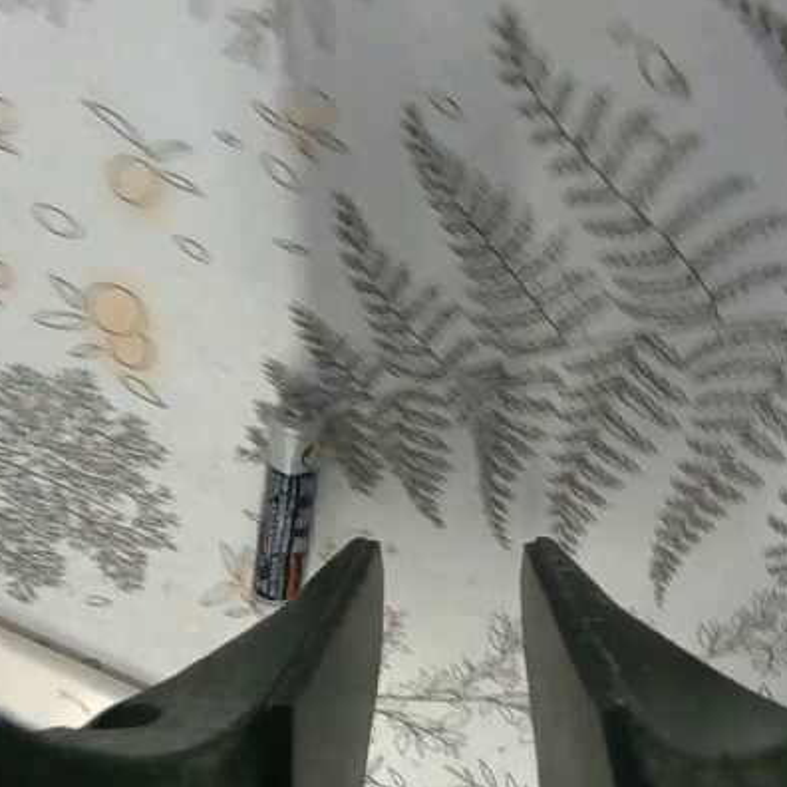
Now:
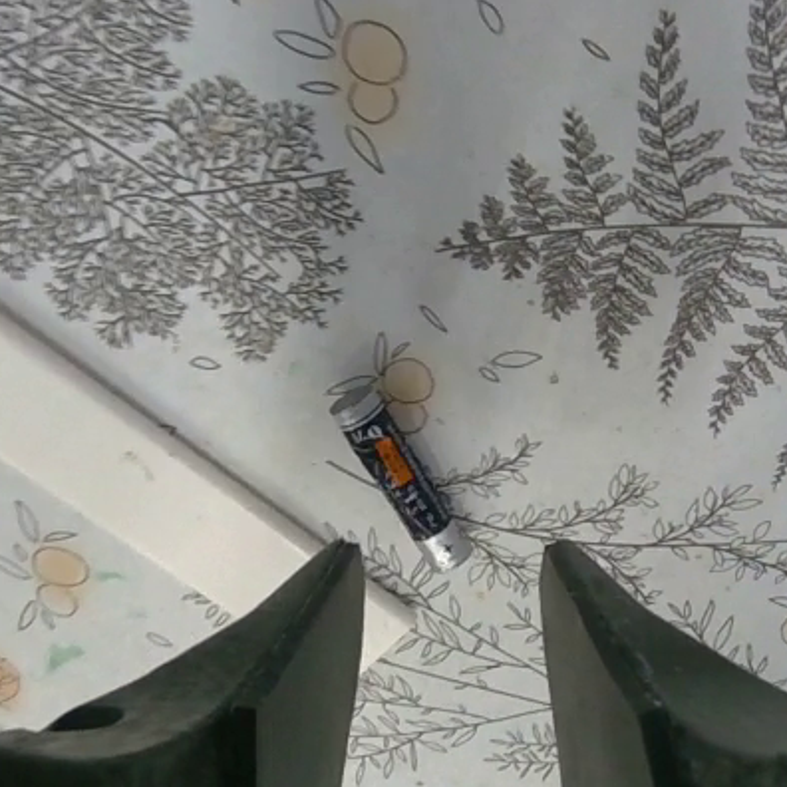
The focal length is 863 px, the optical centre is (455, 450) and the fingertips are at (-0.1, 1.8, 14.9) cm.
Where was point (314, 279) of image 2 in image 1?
[149, 509]
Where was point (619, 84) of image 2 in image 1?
[326, 269]
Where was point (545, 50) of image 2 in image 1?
[250, 262]
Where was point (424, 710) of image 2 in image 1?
out of view
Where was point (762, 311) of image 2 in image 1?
[561, 437]
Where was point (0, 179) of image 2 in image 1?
out of view
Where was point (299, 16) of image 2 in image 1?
[45, 299]
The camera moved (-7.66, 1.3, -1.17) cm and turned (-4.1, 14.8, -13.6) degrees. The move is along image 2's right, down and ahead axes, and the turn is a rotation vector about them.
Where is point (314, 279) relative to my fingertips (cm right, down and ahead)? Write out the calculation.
In image 1: (149, 509)
Lens distortion: small
Corrected for the turn = (149, 509) rotated by (4.1, -14.8, 13.6) degrees = (-131, 338)
Parallax in x = -131 - 314 = -445 px
Pixels from centre = -131 - 455 = -586 px
Depth = (focal length * move right - pixels from centre * move ahead) / parallax = (863 * (-7.66) - (-586) * (-1.17)) / (-445) = (-6610.58 - 685.62) / (-445) = -7296.2 / (-445) = 16.4 cm
Right of the camera = (x - centre x) * depth / focal length = (314 - 455) * 16.4 / 863 = -2.7 cm
Down from the camera = (y - centre y) * depth / focal length = (279 - 450) * 16.4 / 863 = -3.2 cm
From the fingertips = (right, down, depth) - fingertips = (-2.7, -3.2, 16.4) - (-0.1, 1.8, 14.9) = (-2.6, -5.0, 1.5) cm
Would closing now pinch that exact spot? no
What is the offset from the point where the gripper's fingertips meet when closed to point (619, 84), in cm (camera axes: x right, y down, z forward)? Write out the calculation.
In image 1: (326, 269)
Lens distortion: small
Corrected for the turn = (326, 269) rotated by (4.1, -14.8, 13.6) degrees = (141, 133)
Parallax in x = 141 - 619 = -478 px
Pixels from centre = 141 - 455 = -314 px
Depth = (focal length * move right - pixels from centre * move ahead) / parallax = (863 * (-7.66) - (-314) * (-1.17)) / (-478) = (-6610.58 - 367.38) / (-478) = -6977.96 / (-478) = 14.6 cm
Right of the camera = (x - centre x) * depth / focal length = (619 - 455) * 14.6 / 863 = 2.8 cm
Down from the camera = (y - centre y) * depth / focal length = (84 - 450) * 14.6 / 863 = -6.2 cm
From the fingertips = (right, down, depth) - fingertips = (2.8, -6.2, 14.6) - (-0.1, 1.8, 14.9) = (2.9, -8.0, -0.3) cm
Would closing now pinch that exact spot? no
